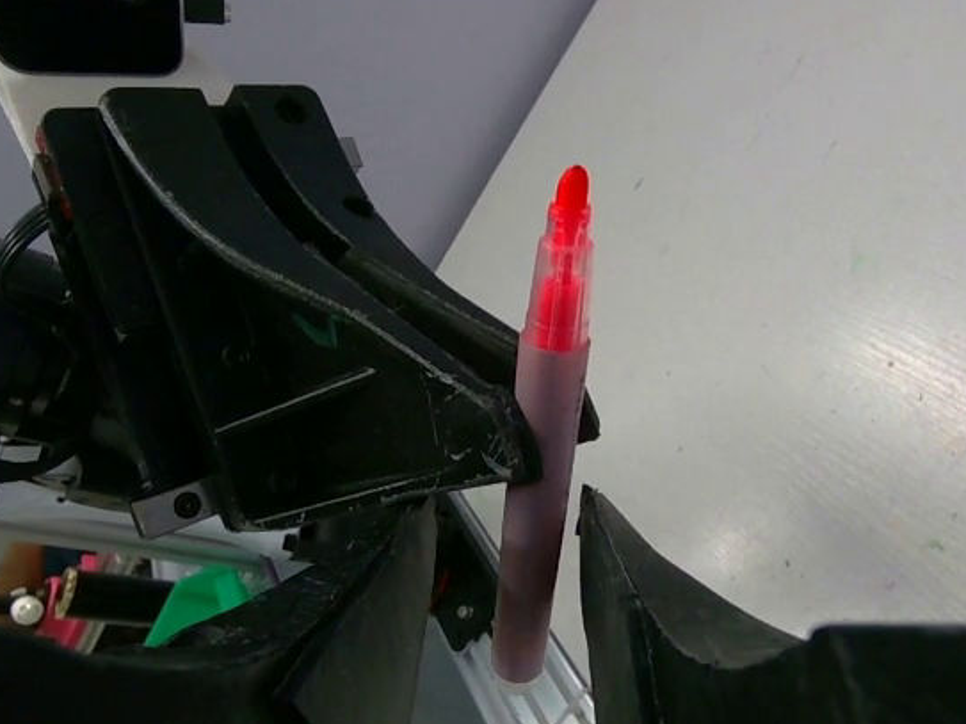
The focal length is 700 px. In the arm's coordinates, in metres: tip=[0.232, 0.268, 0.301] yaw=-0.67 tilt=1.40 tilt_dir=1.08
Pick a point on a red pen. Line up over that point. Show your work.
Red pen: at (554, 340)
Where the gripper would land: (505, 505)
Gap right in the image ≈ 0.045 m
Gap up in the image ≈ 0.008 m
Image right, in the arm's axes = (cos(yaw), sin(yaw)) = (cos(-0.67), sin(-0.67)) = (0.784, -0.621)
Image up, in the arm's axes = (-sin(yaw), cos(yaw)) = (0.621, 0.784)
Move = gap right × image right + gap up × image up = 0.045 × (0.784, -0.621) + 0.008 × (0.621, 0.784) = (0.040, -0.022) m
Target = tip + move = (0.232, 0.268) + (0.040, -0.022) = (0.272, 0.246) m
Distance to move = √(0.040² + (-0.022)²) = 0.046 m
Already lined up (within 0.02 m)? 0.046 ≥ 0.02, so no
